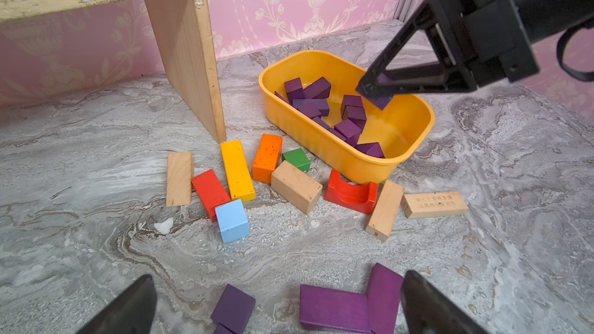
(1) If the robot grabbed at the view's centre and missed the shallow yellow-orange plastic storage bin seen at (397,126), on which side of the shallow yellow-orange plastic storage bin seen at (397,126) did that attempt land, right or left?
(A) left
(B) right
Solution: A
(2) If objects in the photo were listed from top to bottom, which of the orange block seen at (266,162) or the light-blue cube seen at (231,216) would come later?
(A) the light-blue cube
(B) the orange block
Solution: A
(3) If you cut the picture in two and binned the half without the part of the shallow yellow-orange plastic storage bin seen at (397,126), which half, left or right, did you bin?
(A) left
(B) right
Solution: A
